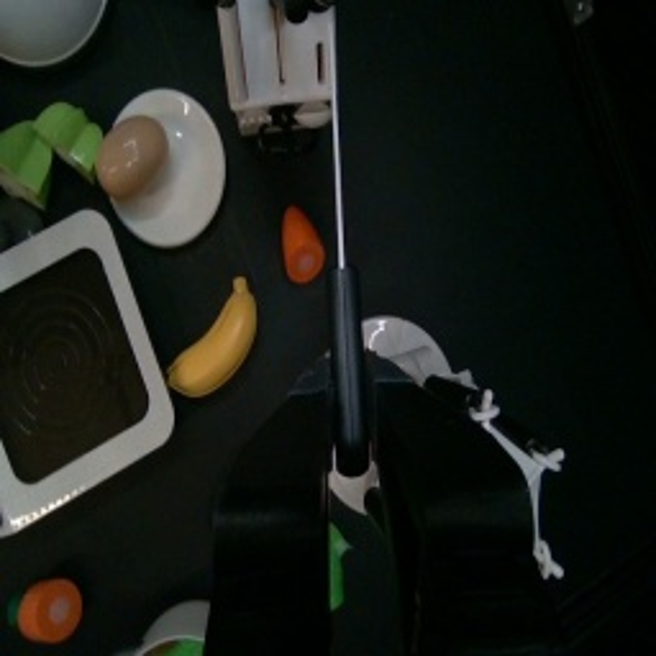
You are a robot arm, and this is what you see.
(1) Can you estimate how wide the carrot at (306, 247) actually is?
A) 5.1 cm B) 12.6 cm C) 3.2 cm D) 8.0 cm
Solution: C)
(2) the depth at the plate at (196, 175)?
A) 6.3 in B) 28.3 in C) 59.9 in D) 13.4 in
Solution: D)
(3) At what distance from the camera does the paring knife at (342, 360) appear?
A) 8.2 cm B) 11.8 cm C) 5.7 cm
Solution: B)
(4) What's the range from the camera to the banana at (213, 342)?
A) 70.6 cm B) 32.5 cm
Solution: B)
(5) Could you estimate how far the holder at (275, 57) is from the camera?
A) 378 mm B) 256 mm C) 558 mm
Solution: B)
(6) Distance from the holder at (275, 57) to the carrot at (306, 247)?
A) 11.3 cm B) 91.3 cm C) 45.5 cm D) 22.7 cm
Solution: A)
